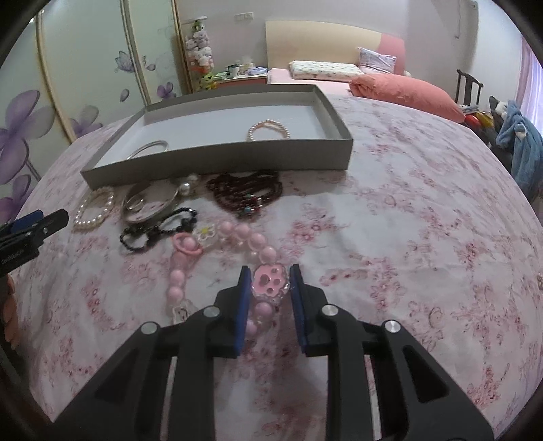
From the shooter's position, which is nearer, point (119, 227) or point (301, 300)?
point (301, 300)

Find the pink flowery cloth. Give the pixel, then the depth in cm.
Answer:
(407, 221), 14.9 cm

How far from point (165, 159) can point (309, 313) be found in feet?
0.597

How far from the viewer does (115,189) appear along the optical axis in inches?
7.92

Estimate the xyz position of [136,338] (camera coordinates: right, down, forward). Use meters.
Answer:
(-0.049, 0.043, 0.056)

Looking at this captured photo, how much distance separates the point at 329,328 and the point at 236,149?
15.5 centimetres

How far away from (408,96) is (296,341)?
4.170ft

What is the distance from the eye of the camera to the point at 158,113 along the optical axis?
0.313 m

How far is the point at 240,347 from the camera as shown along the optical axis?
66mm

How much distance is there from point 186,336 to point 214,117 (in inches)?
12.29

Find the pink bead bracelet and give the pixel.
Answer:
(251, 237)

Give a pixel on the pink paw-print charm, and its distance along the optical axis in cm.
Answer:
(270, 277), 12.4 cm

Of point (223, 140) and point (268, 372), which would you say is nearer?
point (268, 372)

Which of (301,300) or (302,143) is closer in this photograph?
(301,300)

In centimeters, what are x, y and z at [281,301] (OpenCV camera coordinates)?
(0.6, 4.8, 11.8)

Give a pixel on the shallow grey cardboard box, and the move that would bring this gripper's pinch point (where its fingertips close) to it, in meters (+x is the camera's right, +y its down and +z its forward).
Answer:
(217, 159), offset (-0.050, -0.093, 0.052)

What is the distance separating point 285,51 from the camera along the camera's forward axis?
5.037 feet

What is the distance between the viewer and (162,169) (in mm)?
188

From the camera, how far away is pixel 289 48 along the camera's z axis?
4.930ft

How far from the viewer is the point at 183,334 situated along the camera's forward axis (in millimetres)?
62

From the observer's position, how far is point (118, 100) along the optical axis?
914 millimetres
